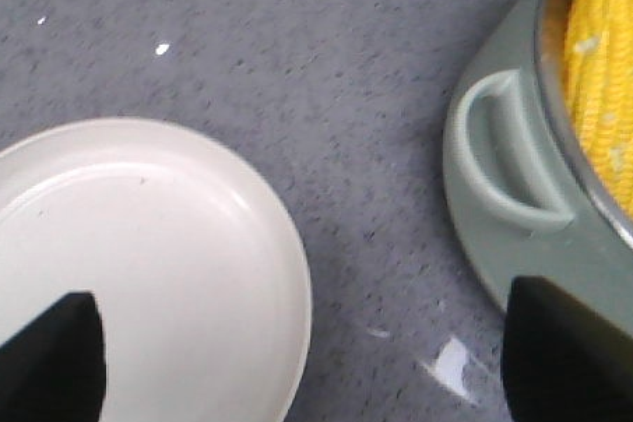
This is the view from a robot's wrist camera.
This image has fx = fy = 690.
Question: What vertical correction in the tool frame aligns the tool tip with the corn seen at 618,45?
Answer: Up: 0.8 centimetres

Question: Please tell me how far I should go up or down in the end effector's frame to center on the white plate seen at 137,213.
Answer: Down: 9.4 centimetres

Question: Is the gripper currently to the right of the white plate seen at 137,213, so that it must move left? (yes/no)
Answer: Yes

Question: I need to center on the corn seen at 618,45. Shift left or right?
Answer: Right

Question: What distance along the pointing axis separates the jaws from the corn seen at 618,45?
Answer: 18.8 centimetres

